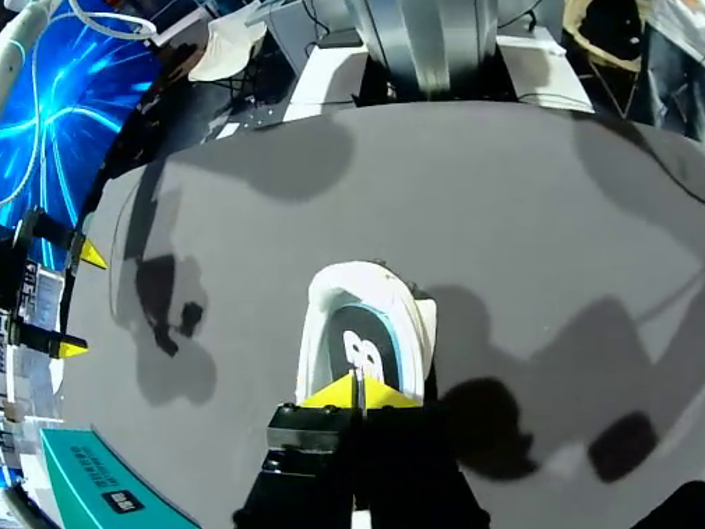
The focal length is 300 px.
**What depth does the camera see the surface at (433, 348) at (centimeters)?**
24.2 cm

**please estimate depth for the shoe at (362, 327)
(Unit: centimeters)**
19.0 cm

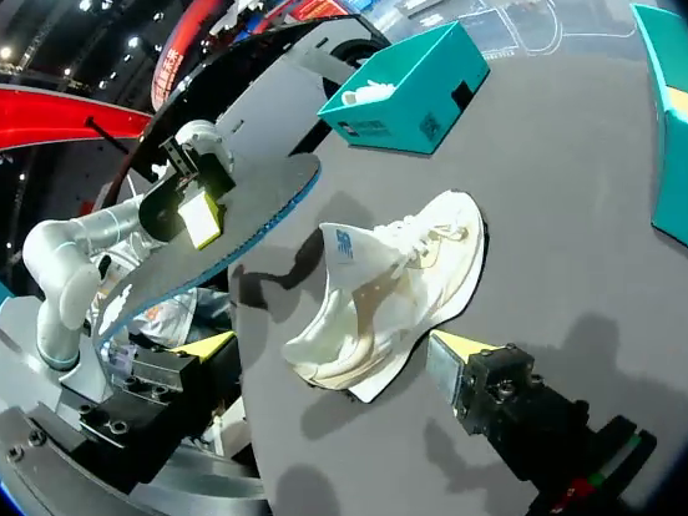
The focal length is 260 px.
**What depth does the camera see the shoe at (409, 268) at (centimeters)?**
25.8 cm

**please estimate depth for the insole at (198, 218)
(Unit: centimeters)**
16.3 cm

